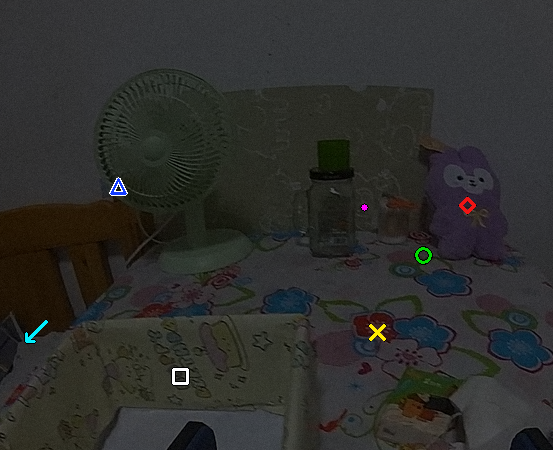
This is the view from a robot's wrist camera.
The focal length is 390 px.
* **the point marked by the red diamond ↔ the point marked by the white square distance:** 0.510 m
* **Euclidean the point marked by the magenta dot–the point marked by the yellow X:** 0.375 m
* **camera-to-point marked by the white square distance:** 0.289 m
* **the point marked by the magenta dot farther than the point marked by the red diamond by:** 0.161 m
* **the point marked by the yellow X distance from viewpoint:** 0.406 m
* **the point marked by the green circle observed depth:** 0.608 m
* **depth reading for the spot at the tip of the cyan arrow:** 0.691 m
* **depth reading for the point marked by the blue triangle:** 0.567 m
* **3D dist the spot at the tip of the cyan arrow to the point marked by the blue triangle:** 0.432 m
